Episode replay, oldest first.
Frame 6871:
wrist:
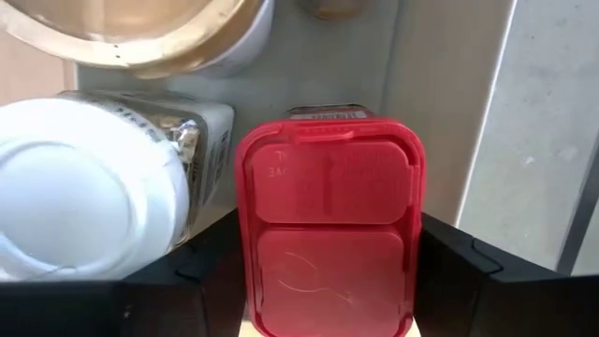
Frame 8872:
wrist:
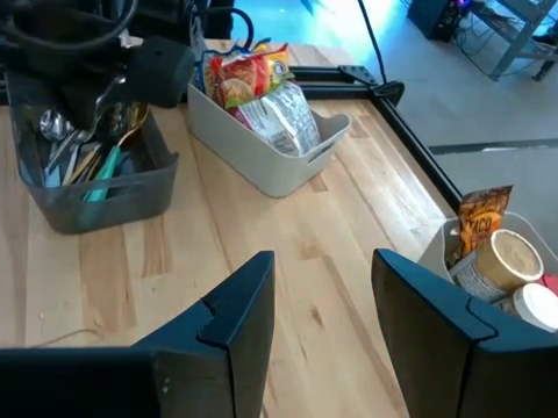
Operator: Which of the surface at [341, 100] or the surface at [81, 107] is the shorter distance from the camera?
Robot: the surface at [81, 107]
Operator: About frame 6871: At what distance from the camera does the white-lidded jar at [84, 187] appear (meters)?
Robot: 0.064 metres
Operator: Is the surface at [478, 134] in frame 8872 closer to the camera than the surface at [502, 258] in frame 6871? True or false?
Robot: false
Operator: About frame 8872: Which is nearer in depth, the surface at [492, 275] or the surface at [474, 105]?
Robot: the surface at [492, 275]
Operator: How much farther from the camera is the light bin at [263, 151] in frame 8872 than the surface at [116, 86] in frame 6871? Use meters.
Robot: 0.282 metres
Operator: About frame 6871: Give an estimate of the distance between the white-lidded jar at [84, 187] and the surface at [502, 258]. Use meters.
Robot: 0.092 metres
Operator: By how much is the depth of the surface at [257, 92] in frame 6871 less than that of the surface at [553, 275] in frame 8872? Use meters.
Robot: 0.229 metres
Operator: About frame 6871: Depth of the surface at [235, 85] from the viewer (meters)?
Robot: 0.160 metres
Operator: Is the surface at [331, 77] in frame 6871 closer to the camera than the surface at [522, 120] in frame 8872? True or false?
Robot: true
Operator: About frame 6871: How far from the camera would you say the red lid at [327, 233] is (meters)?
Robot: 0.079 metres
